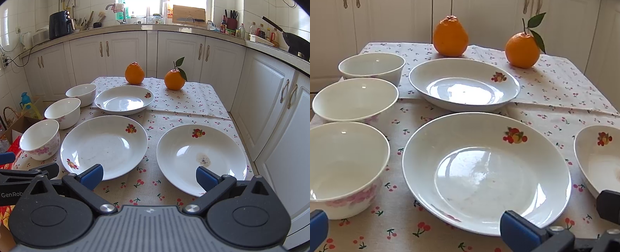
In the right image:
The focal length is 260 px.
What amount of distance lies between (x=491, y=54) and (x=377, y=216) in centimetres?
51.9

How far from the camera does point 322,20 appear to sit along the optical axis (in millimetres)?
1071

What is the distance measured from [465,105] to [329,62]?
1.128 metres

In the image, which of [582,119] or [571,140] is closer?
[571,140]

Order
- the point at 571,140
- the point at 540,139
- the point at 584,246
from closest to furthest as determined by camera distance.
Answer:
the point at 584,246, the point at 540,139, the point at 571,140

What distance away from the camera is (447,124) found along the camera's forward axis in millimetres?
327

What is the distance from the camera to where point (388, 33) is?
3.820 ft

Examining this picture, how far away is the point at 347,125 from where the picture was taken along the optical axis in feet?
0.858

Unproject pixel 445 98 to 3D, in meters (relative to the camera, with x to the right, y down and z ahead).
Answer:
(-0.032, -0.045, 0.433)

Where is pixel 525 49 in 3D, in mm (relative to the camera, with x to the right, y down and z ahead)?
(138, -169, 562)

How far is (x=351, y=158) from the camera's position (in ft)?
0.856

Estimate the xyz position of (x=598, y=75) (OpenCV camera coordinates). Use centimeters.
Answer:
(70.4, -26.6, 123.0)

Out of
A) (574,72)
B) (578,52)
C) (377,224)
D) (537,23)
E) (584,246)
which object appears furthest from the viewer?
(578,52)

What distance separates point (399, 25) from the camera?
3.767 feet

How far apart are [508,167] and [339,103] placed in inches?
9.34

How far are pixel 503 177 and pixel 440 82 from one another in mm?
242

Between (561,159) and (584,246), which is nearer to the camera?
(584,246)

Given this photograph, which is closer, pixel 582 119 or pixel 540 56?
pixel 582 119

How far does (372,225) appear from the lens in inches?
8.77

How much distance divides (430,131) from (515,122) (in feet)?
0.362

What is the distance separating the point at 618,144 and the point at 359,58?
451mm

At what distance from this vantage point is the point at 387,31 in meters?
1.159

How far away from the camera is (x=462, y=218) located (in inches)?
9.33
